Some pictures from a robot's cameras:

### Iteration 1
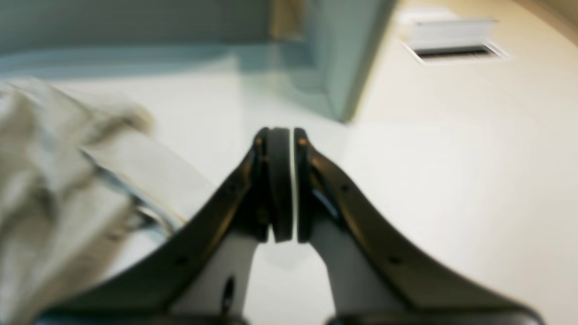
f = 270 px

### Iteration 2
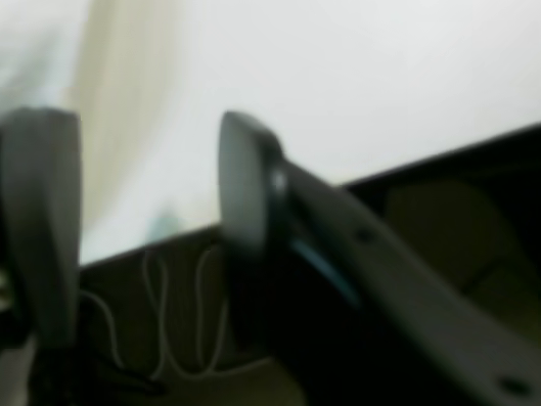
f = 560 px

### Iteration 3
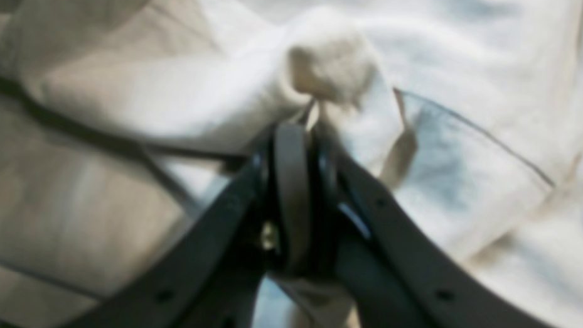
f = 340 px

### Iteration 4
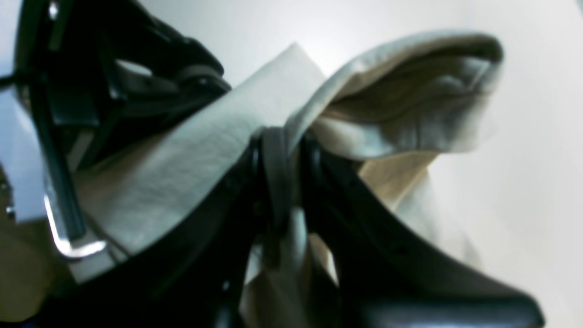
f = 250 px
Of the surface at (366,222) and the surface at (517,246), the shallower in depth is the surface at (366,222).
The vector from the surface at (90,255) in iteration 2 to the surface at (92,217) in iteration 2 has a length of 0.009 m.
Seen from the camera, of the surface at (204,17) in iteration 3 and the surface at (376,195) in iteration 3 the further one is the surface at (204,17) in iteration 3.
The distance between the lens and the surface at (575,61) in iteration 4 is 0.256 m.
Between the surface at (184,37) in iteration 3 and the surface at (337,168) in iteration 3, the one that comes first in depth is the surface at (337,168) in iteration 3.
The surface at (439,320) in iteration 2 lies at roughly 0.070 m from the camera.
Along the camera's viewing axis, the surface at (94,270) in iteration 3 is 0.124 m out.
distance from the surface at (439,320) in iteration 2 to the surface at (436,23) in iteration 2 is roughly 0.094 m
